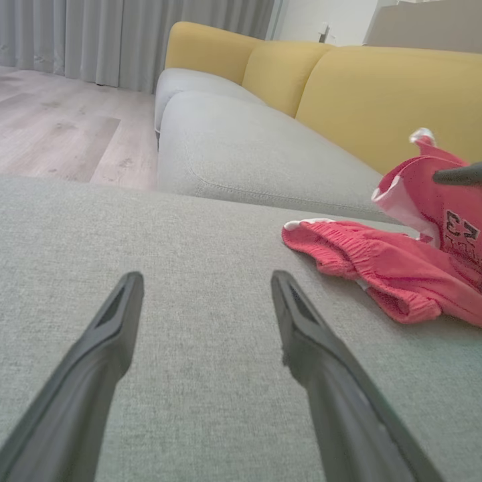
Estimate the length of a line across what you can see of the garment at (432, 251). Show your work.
True size ≈ 12.9 cm
Endpoints: (387, 313), (480, 186)
Apparent size = sqrt((480 - 387)^2 + (313 - 186)^2) = 157 px
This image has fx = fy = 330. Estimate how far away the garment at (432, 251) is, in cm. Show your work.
Depth = focal length * true size / apparent size = 330 * 12.9 / 157 = 27.1 cm
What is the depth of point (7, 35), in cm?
297.7
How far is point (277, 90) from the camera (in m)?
1.809
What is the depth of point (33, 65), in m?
3.142
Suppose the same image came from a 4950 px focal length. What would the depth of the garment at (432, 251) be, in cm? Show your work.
Depth = focal length * true size / apparent size = 4950 * 12.9 / 157 = 406.7 cm
